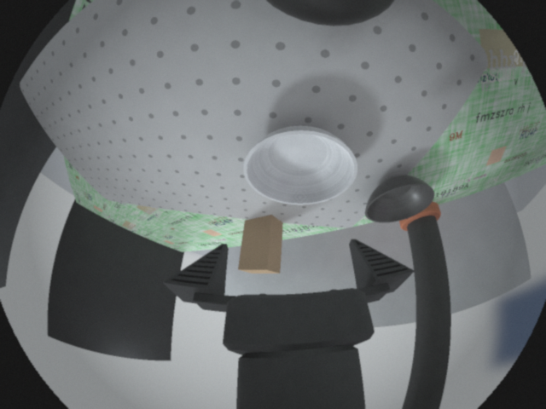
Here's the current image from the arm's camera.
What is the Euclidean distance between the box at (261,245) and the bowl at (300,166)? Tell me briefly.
Around 0.154 metres, point to point.

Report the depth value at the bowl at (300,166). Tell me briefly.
The depth is 0.191 metres.

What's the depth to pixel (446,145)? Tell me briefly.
Depth: 0.129 metres.

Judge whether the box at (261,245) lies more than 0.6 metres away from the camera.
no

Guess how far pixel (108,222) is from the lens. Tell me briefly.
The depth is 0.474 metres.

